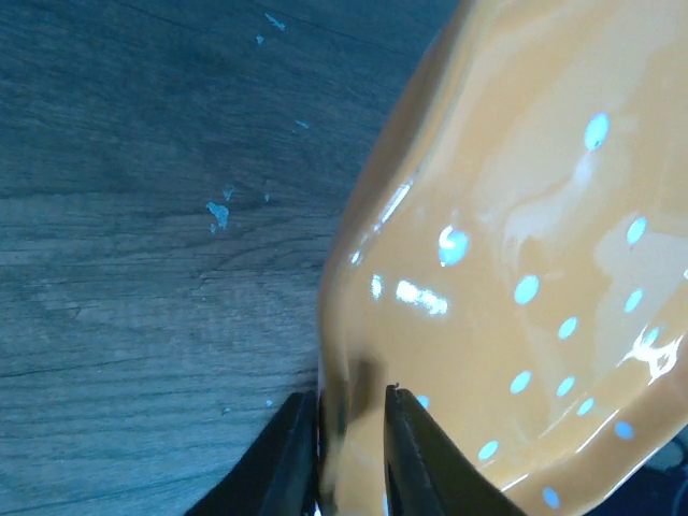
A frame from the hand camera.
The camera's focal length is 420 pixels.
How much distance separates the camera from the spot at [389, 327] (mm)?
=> That's 105 millimetres.
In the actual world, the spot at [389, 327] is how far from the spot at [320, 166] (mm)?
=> The distance is about 203 millimetres.
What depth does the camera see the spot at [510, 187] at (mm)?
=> Looks like 108 millimetres.
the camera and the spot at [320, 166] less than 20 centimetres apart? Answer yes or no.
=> no
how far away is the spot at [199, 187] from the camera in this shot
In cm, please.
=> 24.3 centimetres or so.
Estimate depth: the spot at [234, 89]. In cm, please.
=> Roughly 26.1 centimetres.
